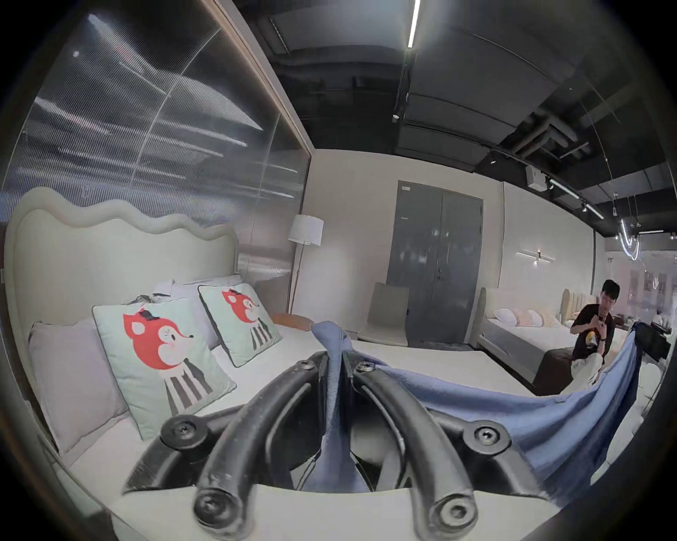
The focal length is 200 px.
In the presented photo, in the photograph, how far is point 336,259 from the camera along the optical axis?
284.6 cm

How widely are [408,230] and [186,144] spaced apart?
2707 millimetres

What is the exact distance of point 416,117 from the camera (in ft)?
5.764

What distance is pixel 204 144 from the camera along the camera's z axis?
893 mm

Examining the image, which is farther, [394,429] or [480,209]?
[480,209]

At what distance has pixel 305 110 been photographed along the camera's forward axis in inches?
113.19

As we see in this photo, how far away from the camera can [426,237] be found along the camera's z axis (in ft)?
8.857

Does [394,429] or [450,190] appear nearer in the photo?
[394,429]

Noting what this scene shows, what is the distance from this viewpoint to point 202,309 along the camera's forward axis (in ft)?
2.609

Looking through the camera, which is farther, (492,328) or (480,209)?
(480,209)

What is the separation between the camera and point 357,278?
111.17 inches

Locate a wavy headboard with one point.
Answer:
(120, 235)

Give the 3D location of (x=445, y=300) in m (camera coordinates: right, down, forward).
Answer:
(1.579, 0.455, 2.700)

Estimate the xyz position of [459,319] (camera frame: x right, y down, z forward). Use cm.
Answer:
(185.3, 75.4, 268.1)

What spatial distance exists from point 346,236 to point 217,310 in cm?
223.6

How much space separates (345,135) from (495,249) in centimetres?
303.2

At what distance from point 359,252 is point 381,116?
2385 millimetres

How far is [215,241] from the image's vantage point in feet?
3.762
